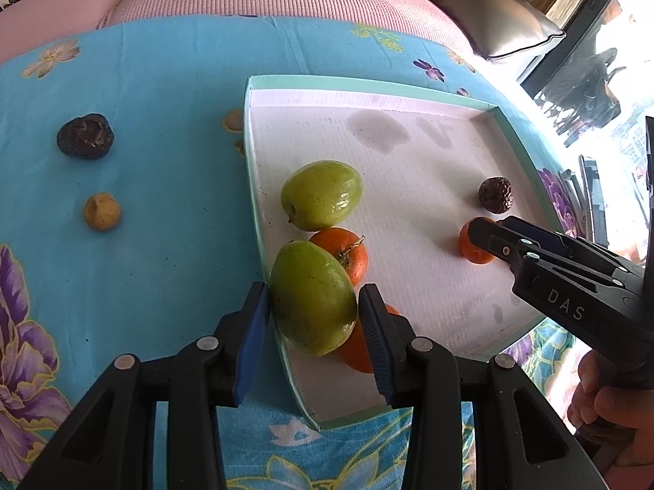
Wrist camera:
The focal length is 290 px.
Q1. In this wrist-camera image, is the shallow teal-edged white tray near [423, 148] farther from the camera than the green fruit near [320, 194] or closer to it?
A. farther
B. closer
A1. A. farther

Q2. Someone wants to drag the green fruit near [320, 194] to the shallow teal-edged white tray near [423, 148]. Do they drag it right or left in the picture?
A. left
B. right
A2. B. right

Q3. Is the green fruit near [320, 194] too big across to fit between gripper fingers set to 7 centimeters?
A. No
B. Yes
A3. A. No

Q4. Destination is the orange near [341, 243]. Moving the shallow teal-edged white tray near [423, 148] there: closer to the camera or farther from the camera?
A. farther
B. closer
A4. B. closer

